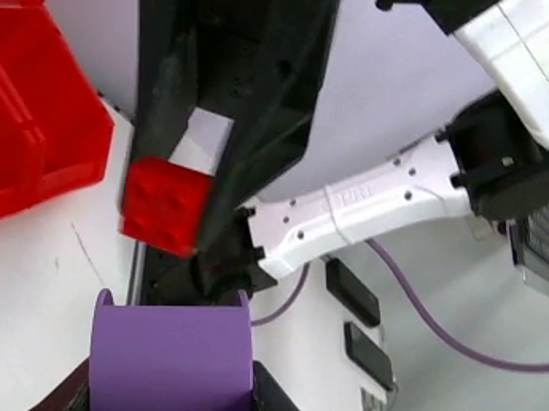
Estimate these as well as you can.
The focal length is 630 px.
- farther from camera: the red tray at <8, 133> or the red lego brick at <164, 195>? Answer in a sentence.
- Measured from the camera, the farther of the red tray at <8, 133> and the red lego brick at <164, 195> is the red tray.
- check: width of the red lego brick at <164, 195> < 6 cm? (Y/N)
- Y.
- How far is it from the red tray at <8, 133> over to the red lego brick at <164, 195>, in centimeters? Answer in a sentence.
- The straight-line distance between the red tray at <8, 133> and the red lego brick at <164, 195> is 31.6 cm.
